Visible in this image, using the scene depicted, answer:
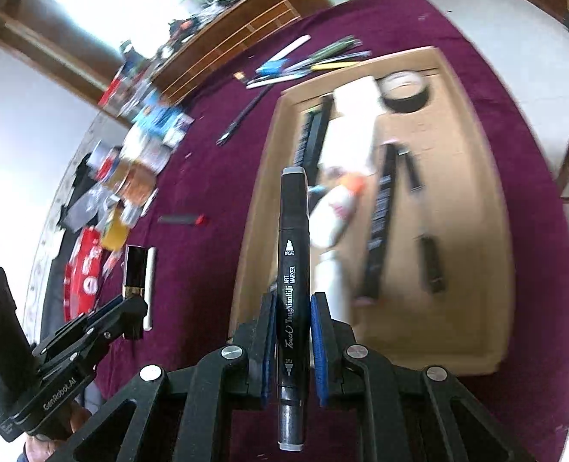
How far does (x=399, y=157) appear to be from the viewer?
0.211 meters

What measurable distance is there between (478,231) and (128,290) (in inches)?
10.44

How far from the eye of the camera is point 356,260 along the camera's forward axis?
0.685 feet

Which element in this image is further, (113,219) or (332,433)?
(113,219)

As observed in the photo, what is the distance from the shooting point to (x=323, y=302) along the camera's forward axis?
109mm

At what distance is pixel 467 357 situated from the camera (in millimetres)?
129

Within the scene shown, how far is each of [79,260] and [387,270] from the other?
3.775 feet

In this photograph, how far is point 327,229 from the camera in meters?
0.218

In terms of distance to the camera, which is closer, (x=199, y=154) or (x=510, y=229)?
(x=510, y=229)

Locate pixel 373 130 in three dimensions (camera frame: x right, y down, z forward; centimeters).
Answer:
(8.3, -9.4, 22.4)

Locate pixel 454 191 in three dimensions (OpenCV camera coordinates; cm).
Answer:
(13.6, -3.2, 18.0)

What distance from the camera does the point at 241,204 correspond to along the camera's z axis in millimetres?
333

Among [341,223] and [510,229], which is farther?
[341,223]

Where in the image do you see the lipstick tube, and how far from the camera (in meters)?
(135, 267), 0.174 meters

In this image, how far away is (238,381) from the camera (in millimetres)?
71

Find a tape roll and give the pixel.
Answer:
(406, 91)

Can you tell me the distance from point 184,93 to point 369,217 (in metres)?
1.447

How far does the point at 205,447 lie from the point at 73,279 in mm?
1232

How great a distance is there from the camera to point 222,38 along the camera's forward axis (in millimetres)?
963

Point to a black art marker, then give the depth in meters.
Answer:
(293, 245), 0.124 meters
